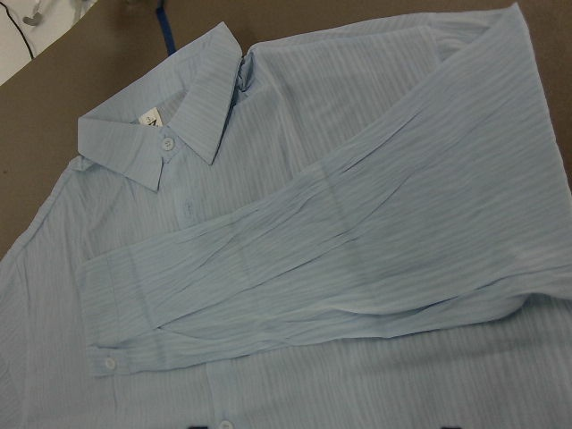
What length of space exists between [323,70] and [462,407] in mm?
266

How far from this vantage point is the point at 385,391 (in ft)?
0.95

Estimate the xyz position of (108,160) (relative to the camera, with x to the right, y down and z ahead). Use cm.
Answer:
(-18.4, -5.4, 42.6)

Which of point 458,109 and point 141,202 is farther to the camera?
point 141,202

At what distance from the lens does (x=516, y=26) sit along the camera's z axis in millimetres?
276

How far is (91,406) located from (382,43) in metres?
0.43

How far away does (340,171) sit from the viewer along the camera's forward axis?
1.049 feet

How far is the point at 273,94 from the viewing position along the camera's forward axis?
0.35 m

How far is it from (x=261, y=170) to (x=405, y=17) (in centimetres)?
16.2

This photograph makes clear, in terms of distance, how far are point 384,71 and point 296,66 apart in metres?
0.08

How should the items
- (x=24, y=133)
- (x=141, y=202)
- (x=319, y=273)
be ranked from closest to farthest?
(x=319, y=273), (x=141, y=202), (x=24, y=133)

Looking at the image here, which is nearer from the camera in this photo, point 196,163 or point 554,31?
point 554,31

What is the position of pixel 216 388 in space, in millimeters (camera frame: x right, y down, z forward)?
(-59, 148, 349)

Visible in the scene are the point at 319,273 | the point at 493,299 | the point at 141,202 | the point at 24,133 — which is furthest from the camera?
the point at 24,133

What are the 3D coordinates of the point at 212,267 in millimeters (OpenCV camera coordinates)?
(-65, 48, 361)

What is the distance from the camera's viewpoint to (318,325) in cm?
31.4

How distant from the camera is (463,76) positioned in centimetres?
28.7

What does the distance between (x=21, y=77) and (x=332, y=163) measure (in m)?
0.43

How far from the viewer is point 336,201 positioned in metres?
0.32

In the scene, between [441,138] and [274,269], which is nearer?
[441,138]

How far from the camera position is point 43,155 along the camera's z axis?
47.9cm

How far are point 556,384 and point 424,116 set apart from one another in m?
0.19

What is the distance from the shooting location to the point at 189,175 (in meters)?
0.38
